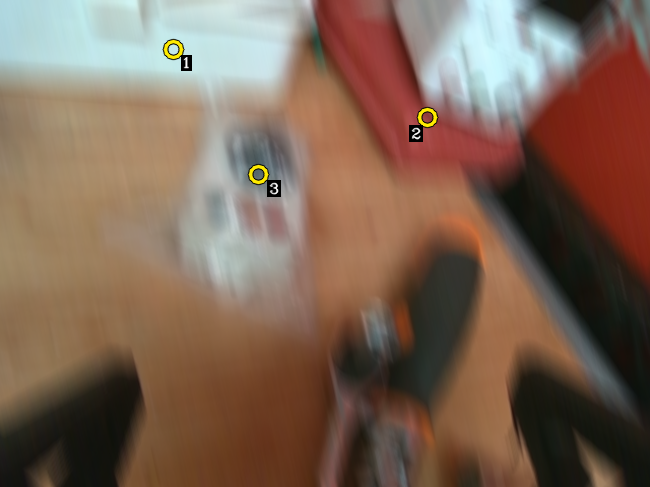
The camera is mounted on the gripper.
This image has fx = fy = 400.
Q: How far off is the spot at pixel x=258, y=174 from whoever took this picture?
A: 7.9 inches
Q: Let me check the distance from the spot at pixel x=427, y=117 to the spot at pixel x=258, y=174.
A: 6.1 inches
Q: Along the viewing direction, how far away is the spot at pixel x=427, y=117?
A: 11.5 inches
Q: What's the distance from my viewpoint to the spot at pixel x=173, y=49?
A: 10.7 inches
